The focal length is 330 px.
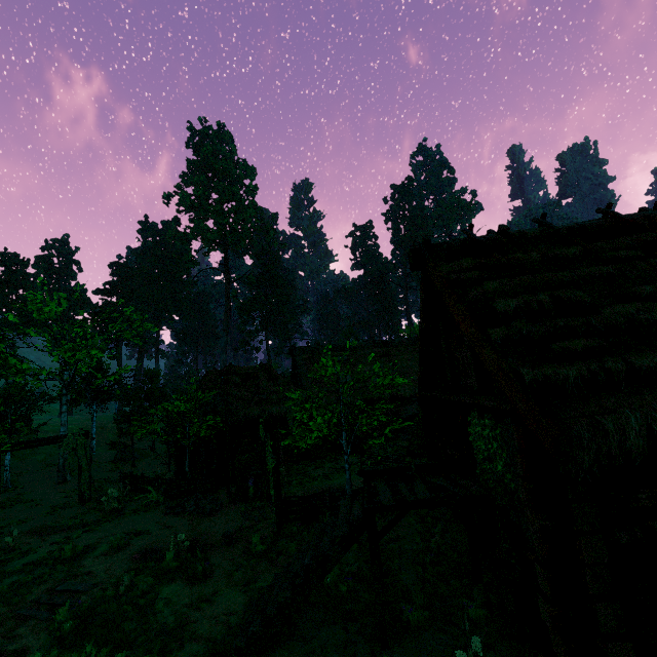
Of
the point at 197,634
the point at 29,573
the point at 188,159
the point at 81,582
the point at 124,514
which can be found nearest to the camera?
the point at 197,634

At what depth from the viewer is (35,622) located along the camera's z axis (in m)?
7.25

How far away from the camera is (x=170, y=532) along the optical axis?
11609 mm

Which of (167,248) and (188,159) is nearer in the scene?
(188,159)

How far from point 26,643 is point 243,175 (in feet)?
205

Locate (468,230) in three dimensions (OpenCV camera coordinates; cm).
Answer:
(383, -268, 898)

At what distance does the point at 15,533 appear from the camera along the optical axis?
11.9 metres

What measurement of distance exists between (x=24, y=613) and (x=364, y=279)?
66019 mm

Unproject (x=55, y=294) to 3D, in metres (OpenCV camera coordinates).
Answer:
(-20.68, -2.61, 24.92)

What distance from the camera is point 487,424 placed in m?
6.10

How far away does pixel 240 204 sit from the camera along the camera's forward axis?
2263 inches

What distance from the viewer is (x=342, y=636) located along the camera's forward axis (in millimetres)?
5762

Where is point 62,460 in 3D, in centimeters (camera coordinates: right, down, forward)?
(-1847, 915, 2278)

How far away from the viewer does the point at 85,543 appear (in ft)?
37.6

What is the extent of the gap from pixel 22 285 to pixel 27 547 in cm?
4988

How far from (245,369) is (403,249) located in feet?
175

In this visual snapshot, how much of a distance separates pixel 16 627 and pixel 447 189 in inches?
3297

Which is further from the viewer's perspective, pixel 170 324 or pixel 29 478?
pixel 170 324

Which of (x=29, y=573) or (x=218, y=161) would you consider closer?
(x=29, y=573)

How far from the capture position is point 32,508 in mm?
16531

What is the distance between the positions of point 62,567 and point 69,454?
9.31 m

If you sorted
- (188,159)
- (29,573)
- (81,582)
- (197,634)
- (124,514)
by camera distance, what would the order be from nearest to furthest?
1. (197,634)
2. (81,582)
3. (29,573)
4. (124,514)
5. (188,159)

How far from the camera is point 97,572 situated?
9.25 m
